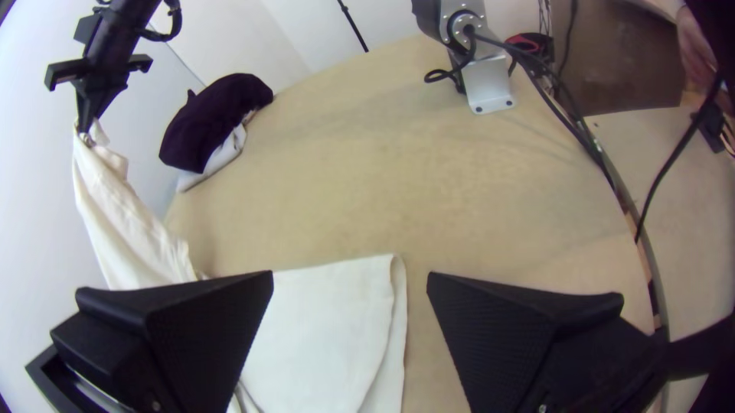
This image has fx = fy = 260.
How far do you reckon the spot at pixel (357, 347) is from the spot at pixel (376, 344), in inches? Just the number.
0.6
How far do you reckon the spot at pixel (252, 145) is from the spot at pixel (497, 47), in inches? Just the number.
17.1
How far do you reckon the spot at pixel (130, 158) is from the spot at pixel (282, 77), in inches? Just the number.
44.2
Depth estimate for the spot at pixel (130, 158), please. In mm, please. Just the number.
549
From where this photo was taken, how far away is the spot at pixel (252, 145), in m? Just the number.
0.470
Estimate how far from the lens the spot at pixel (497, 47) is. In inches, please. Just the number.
8.0
